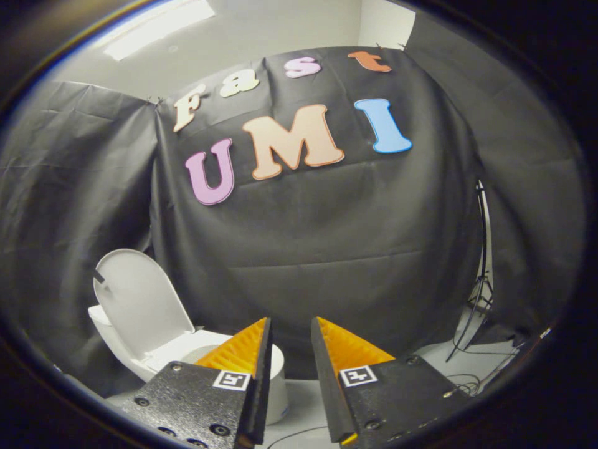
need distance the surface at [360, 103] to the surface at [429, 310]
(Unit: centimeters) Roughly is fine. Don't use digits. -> one hundred three centimetres
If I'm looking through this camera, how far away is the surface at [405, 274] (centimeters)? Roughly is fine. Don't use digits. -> sixty-four centimetres
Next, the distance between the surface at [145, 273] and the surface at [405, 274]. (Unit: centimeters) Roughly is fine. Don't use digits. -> ninety-eight centimetres
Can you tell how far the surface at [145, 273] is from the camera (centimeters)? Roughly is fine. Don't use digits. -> fifty-eight centimetres
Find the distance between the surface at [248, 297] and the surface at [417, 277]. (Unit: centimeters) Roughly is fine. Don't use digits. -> sixty-nine centimetres
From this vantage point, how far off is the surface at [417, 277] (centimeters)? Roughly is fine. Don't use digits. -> sixty-three centimetres
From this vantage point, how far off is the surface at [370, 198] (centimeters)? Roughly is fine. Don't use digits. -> sixty-eight centimetres
